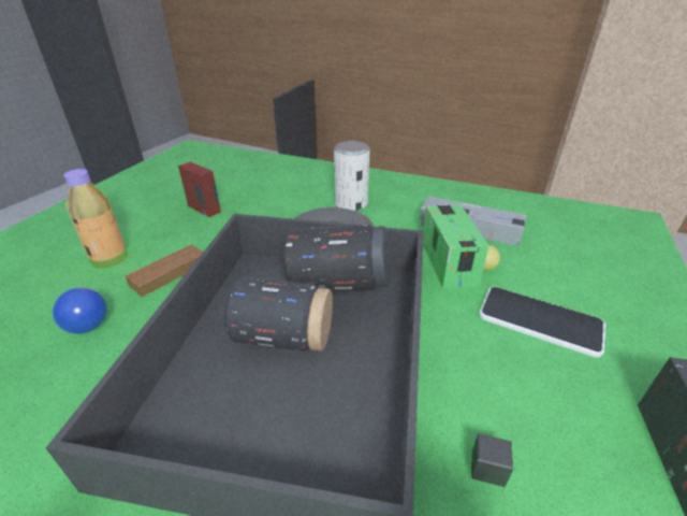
Please determine whether the block at column 492, row 460 is closer to the camera than the bottle at column 93, row 220. True or false?

true

Pixel column 163, row 280 farther than the ball at column 79, row 311 by? Use inches.

Roughly 4.3 inches.

What's the z-distance of the can at column 351, row 174 from the camera? Use inches.

30.4 inches from the camera.

